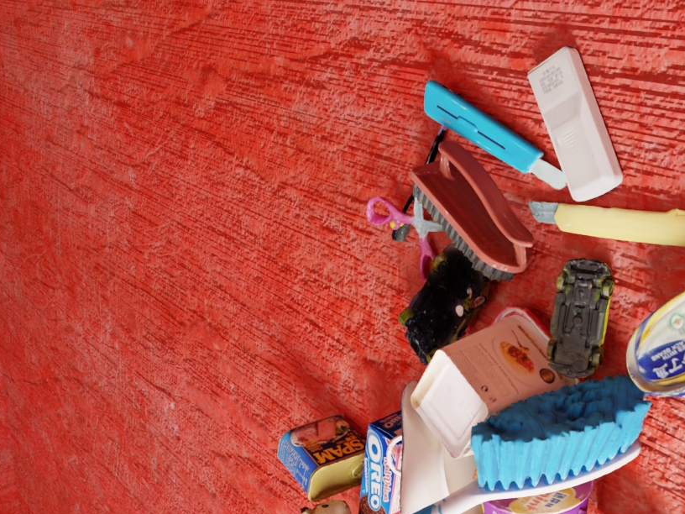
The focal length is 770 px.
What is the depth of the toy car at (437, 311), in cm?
80.2
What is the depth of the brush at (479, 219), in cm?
73.0
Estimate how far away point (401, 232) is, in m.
0.802
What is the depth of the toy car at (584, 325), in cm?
67.4
